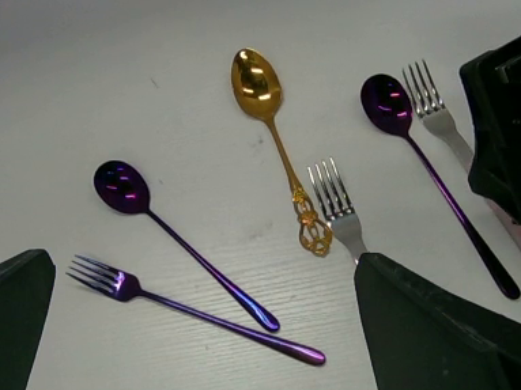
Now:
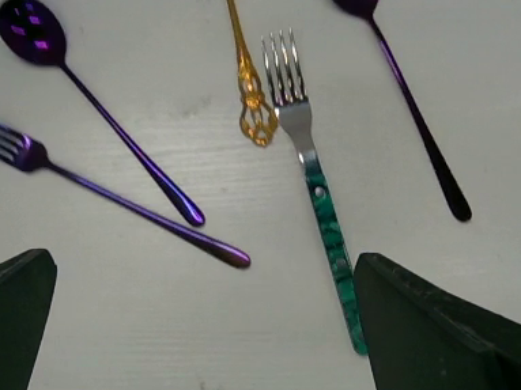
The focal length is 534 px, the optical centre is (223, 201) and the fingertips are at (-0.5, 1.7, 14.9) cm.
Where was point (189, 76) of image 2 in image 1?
[252, 207]
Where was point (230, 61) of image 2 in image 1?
[285, 190]
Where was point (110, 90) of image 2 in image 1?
[188, 226]
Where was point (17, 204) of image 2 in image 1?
[116, 329]
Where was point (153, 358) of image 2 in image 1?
out of view
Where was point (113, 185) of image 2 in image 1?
[196, 303]
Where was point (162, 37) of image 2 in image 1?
[226, 179]
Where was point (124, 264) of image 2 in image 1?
[211, 372]
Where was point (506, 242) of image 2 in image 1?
out of view
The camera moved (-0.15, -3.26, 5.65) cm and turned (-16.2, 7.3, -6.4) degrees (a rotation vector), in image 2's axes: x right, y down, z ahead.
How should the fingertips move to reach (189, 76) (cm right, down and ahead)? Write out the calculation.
Same point in image 1: (252, 207)
Lens distortion: small
Without the rotation = (252, 207) rotated by (16.2, -7.3, 6.4) degrees = (191, 52)
Shift in y = 52 − 76 = -24 px
Pixels from centre = 52 − 201 = -149 px
Depth = (focal length × move down − pixels from centre × move ahead) ÷ shift = (534 × (-3.26) − (-149) × 5.65) ÷ (-24) = (-1740.84 − (-841.85)) ÷ (-24) = -898.99 ÷ (-24) = 37.5 cm
Right of the camera = (x − centre x) × depth ÷ focal length = (189 − 223) × 37.5 ÷ 534 = -2.4 cm
Down from the camera = (y − centre y) × depth ÷ focal length = (76 − 201) × 37.5 ÷ 534 = -8.8 cm
Offset = (right, down, depth) − fingertips = (-2.4, -8.8, 37.5) − (-0.5, 1.7, 14.9) = (-1.9, -10.5, 22.6) cm
Between the fingers? no
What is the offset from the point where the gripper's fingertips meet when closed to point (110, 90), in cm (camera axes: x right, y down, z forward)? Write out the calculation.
Same point in image 1: (188, 226)
Lens distortion: small
Without the rotation = (188, 226) rotated by (16.2, -7.3, 6.4) degrees = (122, 64)
Shift in y = 64 − 90 = -26 px
Pixels from centre = 64 − 201 = -137 px
Depth = (focal length × move down − pixels from centre × move ahead) ÷ shift = (534 × (-3.26) − (-137) × 5.65) ÷ (-26) = (-1740.84 − (-774.05)) ÷ (-26) = -966.79 ÷ (-26) = 37.2 cm
Right of the camera = (x − centre x) × depth ÷ focal length = (110 − 223) × 37.2 ÷ 534 = -7.9 cm
Down from the camera = (y − centre y) × depth ÷ focal length = (90 − 201) × 37.2 ÷ 534 = -7.7 cm
Offset = (right, down, depth) − fingertips = (-7.9, -7.7, 37.2) − (-0.5, 1.7, 14.9) = (-7.4, -9.4, 22.3) cm
Between the fingers? no
